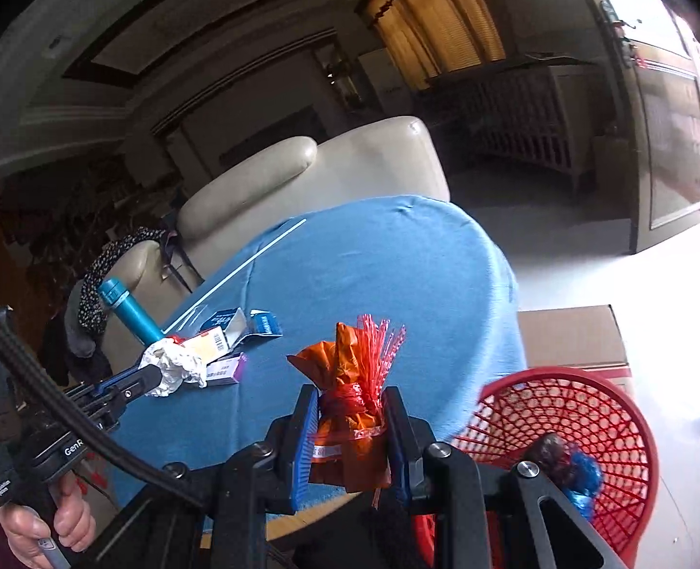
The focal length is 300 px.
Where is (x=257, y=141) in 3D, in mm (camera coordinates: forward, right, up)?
(4095, -1425, 2268)

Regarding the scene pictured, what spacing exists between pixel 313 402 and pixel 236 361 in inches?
13.17

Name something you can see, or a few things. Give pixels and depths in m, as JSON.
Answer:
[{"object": "orange tied bag", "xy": [349, 409], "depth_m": 0.104}, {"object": "red basket", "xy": [583, 409], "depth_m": 0.225}]

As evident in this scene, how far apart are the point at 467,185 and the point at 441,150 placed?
0.484 metres

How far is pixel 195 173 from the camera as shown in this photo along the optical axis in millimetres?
4065

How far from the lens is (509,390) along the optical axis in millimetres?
265

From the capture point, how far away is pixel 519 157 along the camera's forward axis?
175.5 centimetres

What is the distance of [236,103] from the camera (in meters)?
3.785

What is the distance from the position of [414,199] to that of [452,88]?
212.8cm

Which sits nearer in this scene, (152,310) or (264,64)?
(152,310)

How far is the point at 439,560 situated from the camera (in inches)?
1.50

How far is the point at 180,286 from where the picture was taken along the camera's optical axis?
0.950 metres

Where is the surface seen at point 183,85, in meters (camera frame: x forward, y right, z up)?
(3.282, -2.520, 3.172)

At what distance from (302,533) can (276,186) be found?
875mm

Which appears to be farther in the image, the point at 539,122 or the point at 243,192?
the point at 539,122

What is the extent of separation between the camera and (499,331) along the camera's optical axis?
287mm

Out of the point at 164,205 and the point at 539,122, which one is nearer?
the point at 539,122

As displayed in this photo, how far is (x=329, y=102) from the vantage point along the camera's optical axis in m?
4.062
